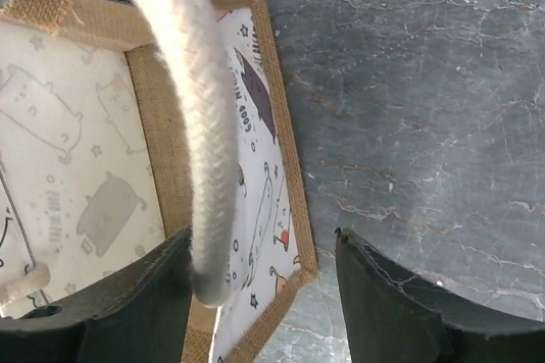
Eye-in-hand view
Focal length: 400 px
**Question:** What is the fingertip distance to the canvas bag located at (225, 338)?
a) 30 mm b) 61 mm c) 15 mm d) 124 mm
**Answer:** b

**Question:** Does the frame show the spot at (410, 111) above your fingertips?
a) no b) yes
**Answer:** b

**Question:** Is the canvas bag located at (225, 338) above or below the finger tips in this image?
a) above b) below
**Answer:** b

